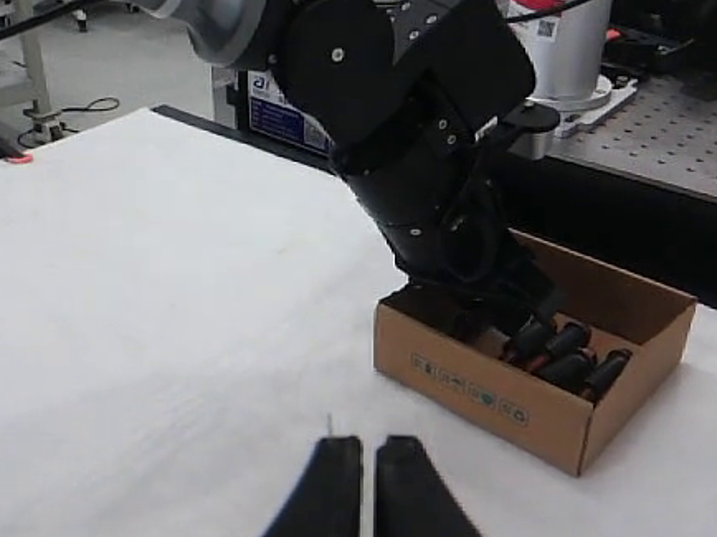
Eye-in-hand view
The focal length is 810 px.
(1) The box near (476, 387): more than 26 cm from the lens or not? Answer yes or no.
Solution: yes
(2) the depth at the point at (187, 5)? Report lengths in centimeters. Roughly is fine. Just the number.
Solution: 37
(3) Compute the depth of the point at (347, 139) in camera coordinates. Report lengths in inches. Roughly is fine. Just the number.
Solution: 16
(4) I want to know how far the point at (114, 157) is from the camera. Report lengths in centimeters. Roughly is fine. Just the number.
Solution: 81
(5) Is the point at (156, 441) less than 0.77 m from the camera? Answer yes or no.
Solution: yes
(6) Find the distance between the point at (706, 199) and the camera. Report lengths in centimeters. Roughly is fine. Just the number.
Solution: 64
